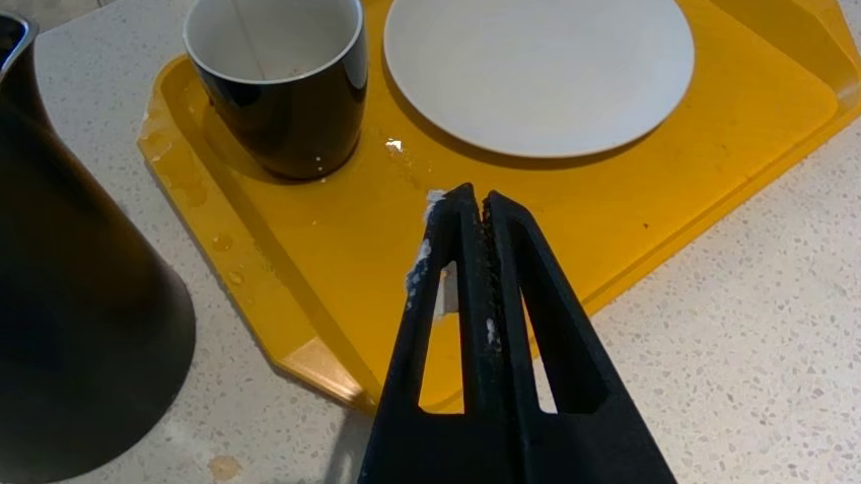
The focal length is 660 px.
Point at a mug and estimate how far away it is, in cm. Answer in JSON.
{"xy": [276, 47], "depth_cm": 38.5}
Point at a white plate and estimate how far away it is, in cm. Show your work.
Position in the image: (536, 42)
Endpoints: (383, 48), (693, 48)
Span in the image = 693 - 383 = 310 px
Real span ~ 20.5 cm
Distance = focal length * real span / span in the image = 660 * 20.5 / 310 = 43.6 cm
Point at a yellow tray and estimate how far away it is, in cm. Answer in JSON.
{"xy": [307, 243], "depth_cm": 37.8}
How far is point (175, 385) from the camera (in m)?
0.332
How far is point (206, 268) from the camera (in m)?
0.375
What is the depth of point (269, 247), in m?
0.366
